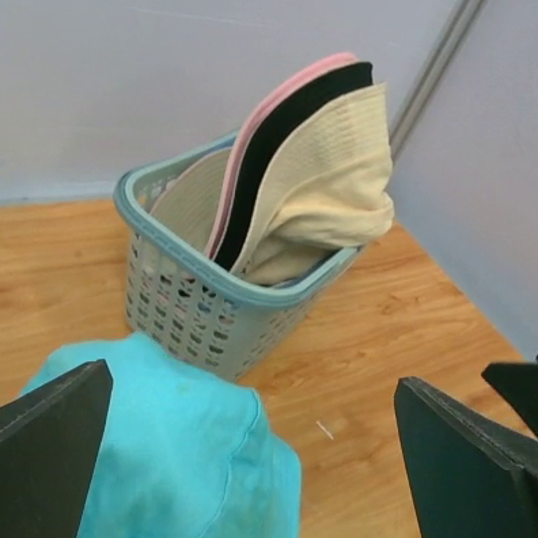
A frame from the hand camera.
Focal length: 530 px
**Question:** The black fabric at (287, 117), left or right of the fingertips, and how much?
[A] right 21 mm [B] left 21 mm
**Answer:** A

**Question:** Left/right offset of the hat at (322, 203) with respect to the end effector?
[A] right 58 mm [B] left 58 mm
**Answer:** A

**Question:** Which side of the fingers is the basket at (216, 321) on, and how far over?
[A] left 37 mm [B] right 37 mm
**Answer:** A

**Question:** Determine if the end effector, advanced 100 mm along its pointing direction, would still be short of the hat at (322, 203).
[A] No [B] Yes
**Answer:** B

